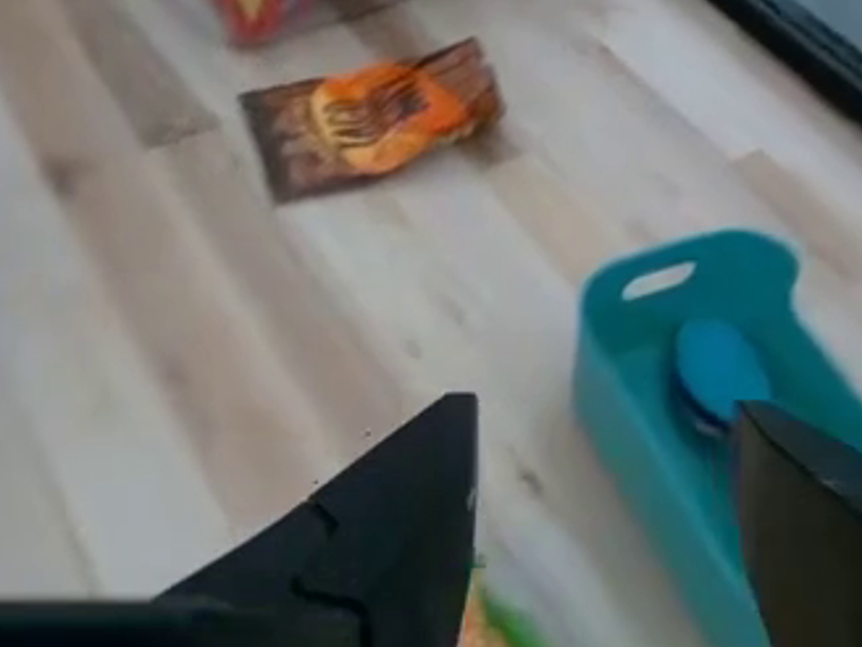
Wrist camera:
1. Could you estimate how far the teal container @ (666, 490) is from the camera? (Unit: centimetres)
28.0cm
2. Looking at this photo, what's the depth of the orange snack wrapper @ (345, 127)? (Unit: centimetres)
42.7cm
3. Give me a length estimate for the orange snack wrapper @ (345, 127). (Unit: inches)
4.7in
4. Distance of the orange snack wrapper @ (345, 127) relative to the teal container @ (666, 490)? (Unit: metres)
0.248m
